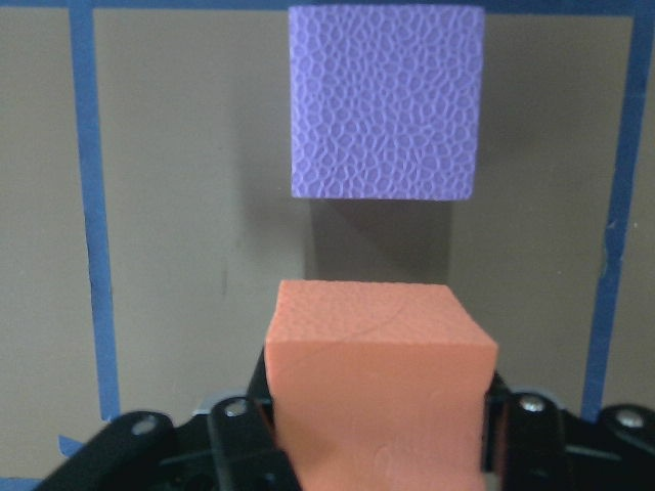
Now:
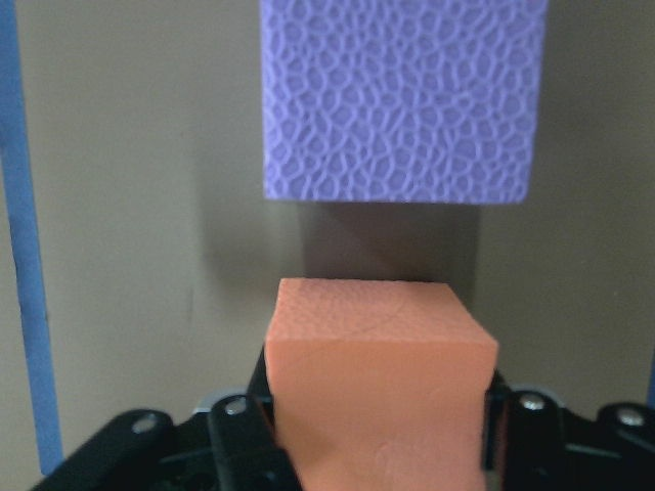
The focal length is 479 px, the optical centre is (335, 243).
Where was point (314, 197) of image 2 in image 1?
[326, 196]
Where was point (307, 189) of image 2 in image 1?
[321, 190]
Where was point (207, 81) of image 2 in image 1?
[241, 107]
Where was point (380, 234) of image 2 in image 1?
[374, 226]
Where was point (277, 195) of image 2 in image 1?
[300, 195]
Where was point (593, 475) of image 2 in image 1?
on the gripper
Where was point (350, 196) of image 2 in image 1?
[350, 195]
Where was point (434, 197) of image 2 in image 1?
[408, 196]
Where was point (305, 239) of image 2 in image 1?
[316, 230]
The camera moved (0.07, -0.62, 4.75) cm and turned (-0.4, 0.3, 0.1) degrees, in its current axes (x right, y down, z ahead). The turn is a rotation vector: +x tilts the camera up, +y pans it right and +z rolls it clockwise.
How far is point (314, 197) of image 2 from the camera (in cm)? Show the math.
In image 1: (326, 196)
Lens distortion: small
Without the rotation = (326, 196) rotated by (0.4, -0.3, -0.1) degrees = (323, 193)
Disparity in x = 323 - 314 = 9 px, too small to triangulate
Depth by eye ≈ 10.4 cm
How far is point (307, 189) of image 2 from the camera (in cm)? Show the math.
In image 1: (321, 190)
Lens distortion: small
Without the rotation = (321, 190) rotated by (0.4, -0.3, -0.1) degrees = (318, 187)
Disparity in x = 318 - 307 = 11 px
Pixels from centre = 318 - 335 = -17 px
Depth = (focal length * move right - pixels from centre * move ahead) / disparity = (479 * 0.07 - (-17) * 4.75) / 11 = (33.53 - (-80.75)) / 11 = 114.28 / 11 = 10.4 cm
